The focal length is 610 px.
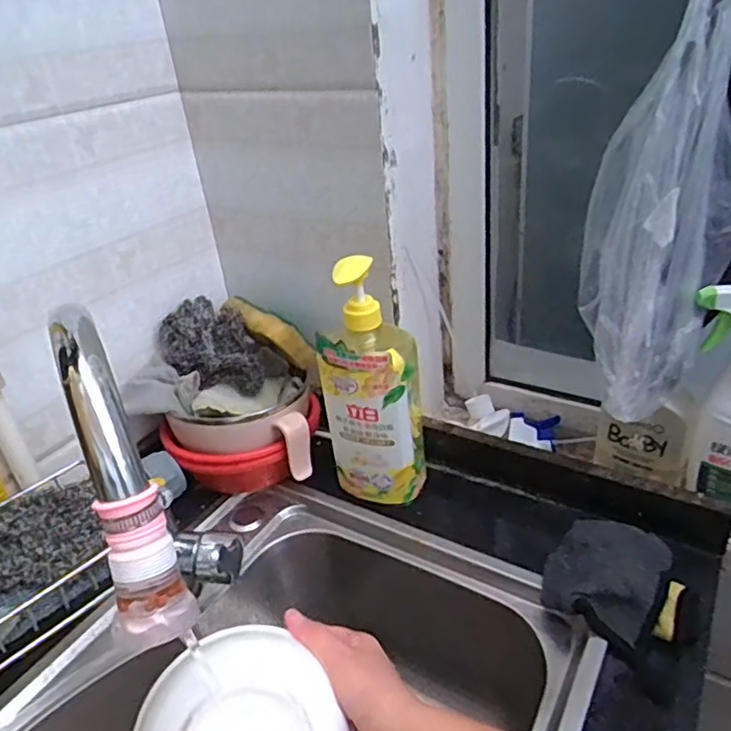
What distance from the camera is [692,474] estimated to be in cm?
58.8

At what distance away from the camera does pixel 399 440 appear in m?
0.612

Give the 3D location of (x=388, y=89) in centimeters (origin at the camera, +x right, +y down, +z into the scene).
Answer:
(2.1, -25.0, 54.9)

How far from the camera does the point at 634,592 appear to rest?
503mm

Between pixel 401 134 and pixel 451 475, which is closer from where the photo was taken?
pixel 401 134

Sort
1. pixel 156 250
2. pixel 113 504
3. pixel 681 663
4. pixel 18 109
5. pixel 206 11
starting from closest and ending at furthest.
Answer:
pixel 113 504 → pixel 681 663 → pixel 18 109 → pixel 206 11 → pixel 156 250

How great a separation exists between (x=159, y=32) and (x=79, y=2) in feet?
0.283

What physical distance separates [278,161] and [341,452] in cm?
31.2

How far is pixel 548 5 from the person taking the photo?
3.287 feet

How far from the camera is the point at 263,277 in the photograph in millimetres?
727

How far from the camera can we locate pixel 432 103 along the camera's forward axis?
2.035ft

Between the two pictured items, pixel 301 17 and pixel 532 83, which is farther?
pixel 532 83

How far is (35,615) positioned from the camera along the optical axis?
0.431m

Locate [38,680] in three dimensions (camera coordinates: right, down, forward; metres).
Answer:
(-0.279, 0.270, 0.541)

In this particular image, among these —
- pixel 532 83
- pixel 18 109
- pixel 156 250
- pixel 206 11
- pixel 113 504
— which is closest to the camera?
pixel 113 504

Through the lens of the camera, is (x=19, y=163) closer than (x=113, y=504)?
No

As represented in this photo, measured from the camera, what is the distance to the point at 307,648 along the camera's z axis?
1.497 ft

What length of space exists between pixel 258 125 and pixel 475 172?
0.755 feet

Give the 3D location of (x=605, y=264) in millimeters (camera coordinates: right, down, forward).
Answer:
(213, -90, 528)

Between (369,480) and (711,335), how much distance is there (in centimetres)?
35.8

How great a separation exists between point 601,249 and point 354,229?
24.4 centimetres

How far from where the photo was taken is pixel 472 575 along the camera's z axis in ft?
1.887

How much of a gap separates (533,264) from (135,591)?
118.3 cm
